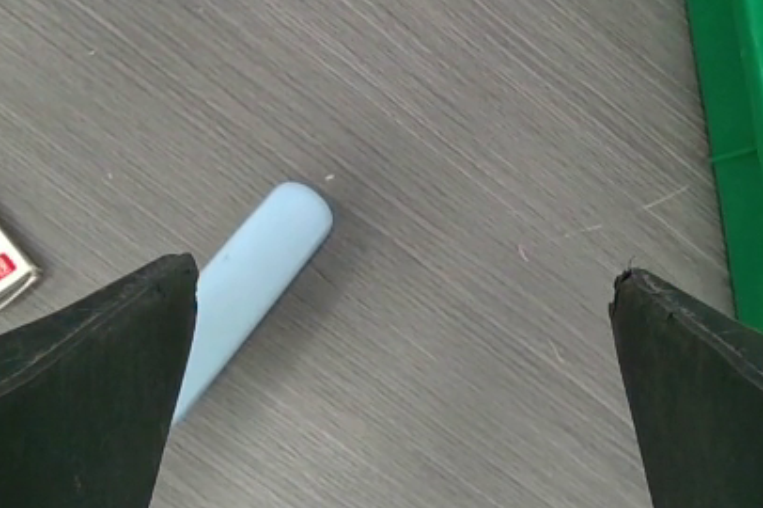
(1) how far the green plastic tray at (752, 143) from gripper fingers
(in centimeters) Just the number.
Solution: 24.4
